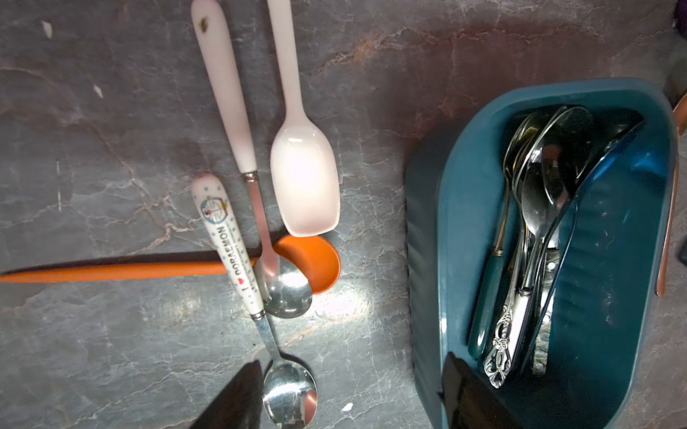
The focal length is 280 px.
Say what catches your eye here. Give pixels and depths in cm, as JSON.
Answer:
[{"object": "Doraemon spoon", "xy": [233, 243], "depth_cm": 15.5}]

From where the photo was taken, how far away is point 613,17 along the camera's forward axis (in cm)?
20.7

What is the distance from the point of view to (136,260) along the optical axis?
0.17m

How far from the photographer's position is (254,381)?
0.09m

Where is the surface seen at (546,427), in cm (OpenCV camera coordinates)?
(15.9, 15.6, 21.5)

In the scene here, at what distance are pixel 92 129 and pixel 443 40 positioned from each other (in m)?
0.20

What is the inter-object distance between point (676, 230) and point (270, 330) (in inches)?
16.12

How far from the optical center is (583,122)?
0.18 m

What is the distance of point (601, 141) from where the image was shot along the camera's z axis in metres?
0.18

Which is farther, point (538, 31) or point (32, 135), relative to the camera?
point (538, 31)

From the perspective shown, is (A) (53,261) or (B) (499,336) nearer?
(A) (53,261)

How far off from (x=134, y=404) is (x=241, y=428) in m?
0.16

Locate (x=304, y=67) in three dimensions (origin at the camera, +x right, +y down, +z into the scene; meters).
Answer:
(-0.022, -0.080, 0.165)

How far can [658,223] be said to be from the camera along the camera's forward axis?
0.17 meters

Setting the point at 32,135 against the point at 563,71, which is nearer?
the point at 32,135

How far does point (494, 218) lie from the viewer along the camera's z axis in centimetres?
21.7

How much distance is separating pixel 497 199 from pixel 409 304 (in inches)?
4.03

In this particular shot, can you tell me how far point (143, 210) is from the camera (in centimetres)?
16.2
